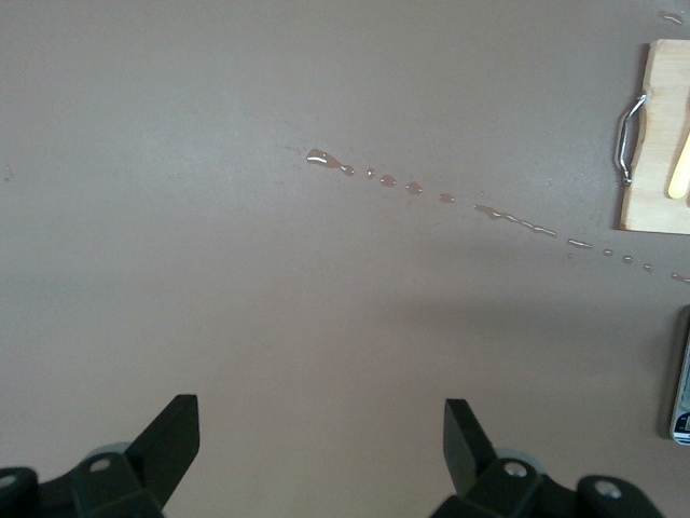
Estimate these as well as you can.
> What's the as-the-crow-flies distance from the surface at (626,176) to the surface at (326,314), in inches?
17.7 in.
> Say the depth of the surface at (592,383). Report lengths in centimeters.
60.6 cm.
